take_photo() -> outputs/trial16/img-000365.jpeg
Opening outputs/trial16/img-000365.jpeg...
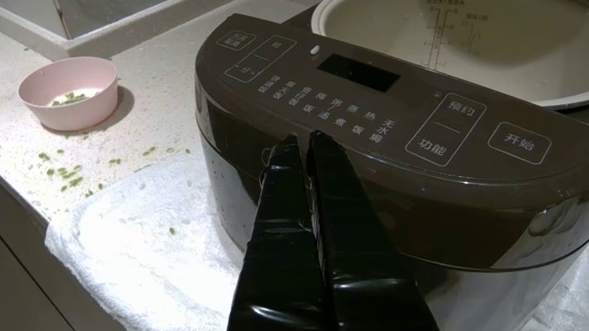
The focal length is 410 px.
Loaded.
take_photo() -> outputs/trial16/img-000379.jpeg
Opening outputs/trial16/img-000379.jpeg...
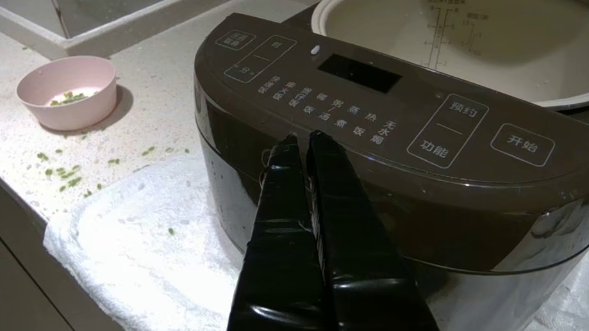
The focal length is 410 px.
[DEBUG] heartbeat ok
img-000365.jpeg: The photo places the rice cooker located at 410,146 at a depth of 7.0 in.
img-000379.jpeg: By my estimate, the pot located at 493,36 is 16.2 in from the camera.
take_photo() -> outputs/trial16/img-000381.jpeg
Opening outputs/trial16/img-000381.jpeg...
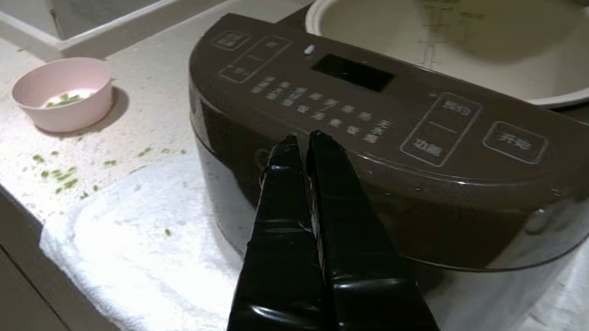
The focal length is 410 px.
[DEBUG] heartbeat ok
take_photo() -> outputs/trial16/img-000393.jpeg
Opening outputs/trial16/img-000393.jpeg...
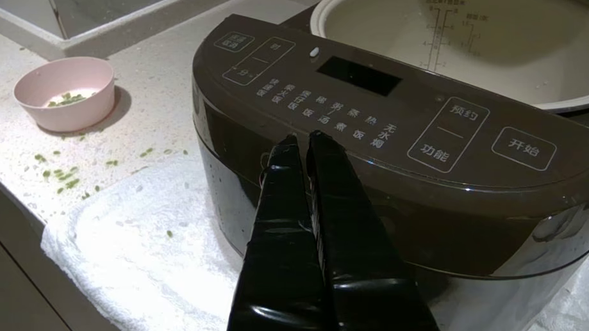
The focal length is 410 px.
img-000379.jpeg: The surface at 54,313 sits 31.7 in from the camera.
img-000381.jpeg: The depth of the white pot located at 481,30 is 16.4 in.
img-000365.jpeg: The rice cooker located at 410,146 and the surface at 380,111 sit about 1.0 in from each other.
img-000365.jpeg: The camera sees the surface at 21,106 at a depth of 21.1 in.
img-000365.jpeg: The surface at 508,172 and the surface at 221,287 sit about 9.5 in from each other.
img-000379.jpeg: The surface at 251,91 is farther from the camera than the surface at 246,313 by 5.5 in.
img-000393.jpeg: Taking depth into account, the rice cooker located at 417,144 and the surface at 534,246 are 2.4 in apart.
